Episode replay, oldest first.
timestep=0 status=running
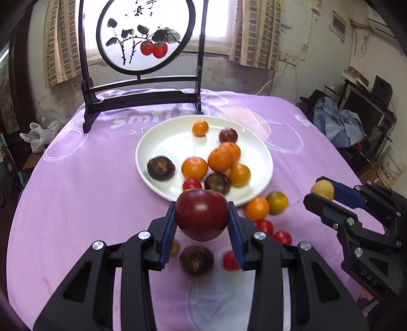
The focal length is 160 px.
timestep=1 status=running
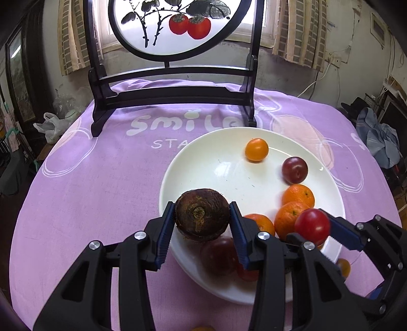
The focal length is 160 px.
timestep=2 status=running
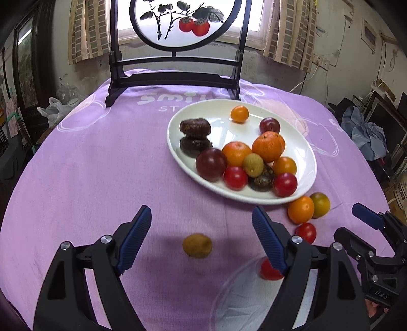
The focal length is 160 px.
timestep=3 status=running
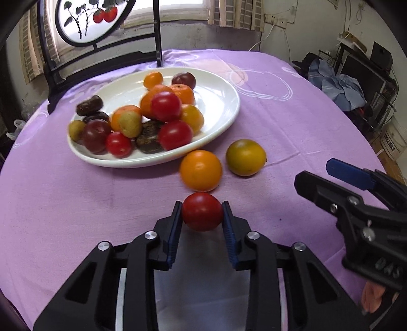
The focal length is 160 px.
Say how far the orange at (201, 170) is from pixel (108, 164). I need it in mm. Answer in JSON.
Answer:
{"answer_mm": 83}
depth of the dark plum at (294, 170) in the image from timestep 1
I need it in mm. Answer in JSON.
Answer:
{"answer_mm": 190}
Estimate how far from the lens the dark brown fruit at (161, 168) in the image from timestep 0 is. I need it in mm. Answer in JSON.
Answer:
{"answer_mm": 241}
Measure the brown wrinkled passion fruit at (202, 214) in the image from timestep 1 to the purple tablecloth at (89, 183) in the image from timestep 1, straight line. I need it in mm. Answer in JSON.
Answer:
{"answer_mm": 208}
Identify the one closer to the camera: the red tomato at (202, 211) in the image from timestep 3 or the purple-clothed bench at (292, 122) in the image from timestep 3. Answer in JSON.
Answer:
{"answer": "red tomato"}
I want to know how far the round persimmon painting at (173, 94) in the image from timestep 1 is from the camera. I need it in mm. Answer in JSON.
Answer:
{"answer_mm": 308}
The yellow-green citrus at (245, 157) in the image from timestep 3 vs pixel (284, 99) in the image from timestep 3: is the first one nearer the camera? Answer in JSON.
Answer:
{"answer": true}
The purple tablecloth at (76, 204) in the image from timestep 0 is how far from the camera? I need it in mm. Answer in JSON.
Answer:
{"answer_mm": 206}
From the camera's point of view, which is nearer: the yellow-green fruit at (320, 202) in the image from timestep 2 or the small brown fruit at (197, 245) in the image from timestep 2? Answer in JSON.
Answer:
{"answer": "small brown fruit"}
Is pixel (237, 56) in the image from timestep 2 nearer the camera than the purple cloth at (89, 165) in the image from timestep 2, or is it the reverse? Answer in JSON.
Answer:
{"answer": "purple cloth at (89, 165) in the image from timestep 2"}
